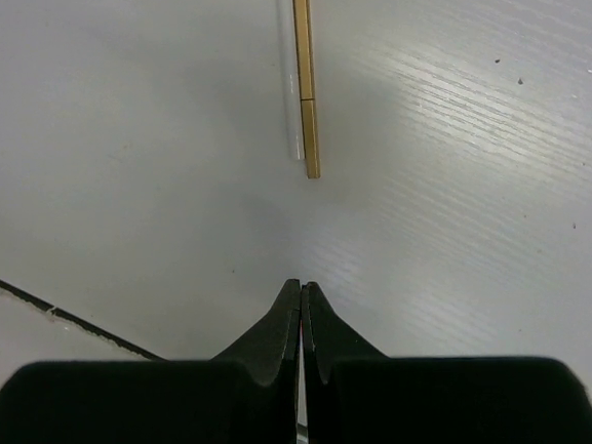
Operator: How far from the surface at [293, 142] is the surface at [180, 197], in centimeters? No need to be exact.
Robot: approx 7 cm
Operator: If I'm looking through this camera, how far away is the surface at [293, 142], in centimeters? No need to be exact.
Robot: The depth is 21 cm.
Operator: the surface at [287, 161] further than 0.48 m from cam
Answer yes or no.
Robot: No
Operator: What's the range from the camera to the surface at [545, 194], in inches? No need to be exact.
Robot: Looks like 8 in.
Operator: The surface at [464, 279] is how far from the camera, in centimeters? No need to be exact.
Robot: Approximately 21 cm.
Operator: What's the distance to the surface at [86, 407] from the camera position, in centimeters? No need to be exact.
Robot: Approximately 3 cm.
